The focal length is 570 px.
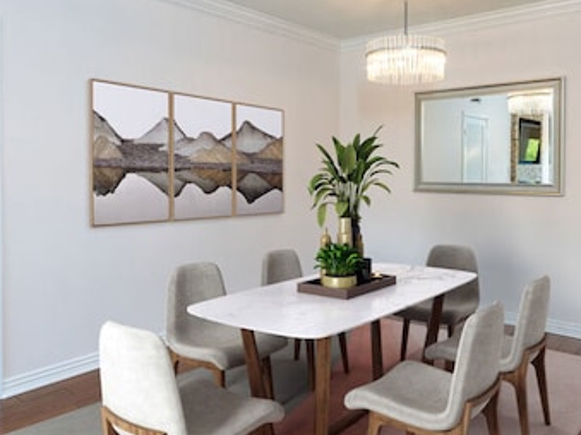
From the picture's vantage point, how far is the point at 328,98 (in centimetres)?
551

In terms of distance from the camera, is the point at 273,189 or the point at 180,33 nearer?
the point at 180,33

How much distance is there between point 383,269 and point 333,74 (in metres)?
2.76

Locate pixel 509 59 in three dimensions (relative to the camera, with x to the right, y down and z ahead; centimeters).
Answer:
(180, -130, 453)

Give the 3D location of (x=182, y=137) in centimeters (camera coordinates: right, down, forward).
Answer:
(-77, -58, 420)

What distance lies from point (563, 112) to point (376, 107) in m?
1.78

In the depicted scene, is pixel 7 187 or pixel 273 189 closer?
pixel 7 187

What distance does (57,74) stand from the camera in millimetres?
3516

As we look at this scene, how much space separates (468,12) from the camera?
4.52 meters

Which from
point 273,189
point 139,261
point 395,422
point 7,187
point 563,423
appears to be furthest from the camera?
point 273,189

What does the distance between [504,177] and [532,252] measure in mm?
663

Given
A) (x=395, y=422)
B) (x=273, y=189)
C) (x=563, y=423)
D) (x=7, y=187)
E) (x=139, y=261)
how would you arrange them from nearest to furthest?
(x=395, y=422)
(x=563, y=423)
(x=7, y=187)
(x=139, y=261)
(x=273, y=189)

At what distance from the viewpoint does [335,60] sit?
559 centimetres

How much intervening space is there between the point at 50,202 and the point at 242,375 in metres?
1.56

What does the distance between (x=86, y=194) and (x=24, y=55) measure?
86 cm

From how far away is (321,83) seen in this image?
542cm

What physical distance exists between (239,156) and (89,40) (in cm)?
142

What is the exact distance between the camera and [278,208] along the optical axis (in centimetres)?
500

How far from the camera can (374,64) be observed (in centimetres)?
348

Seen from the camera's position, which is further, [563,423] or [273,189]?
[273,189]

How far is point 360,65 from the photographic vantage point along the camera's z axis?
5.51 m

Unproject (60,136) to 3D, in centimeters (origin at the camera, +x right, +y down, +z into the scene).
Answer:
(-136, -49, 355)

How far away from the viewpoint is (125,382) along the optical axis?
5.97ft
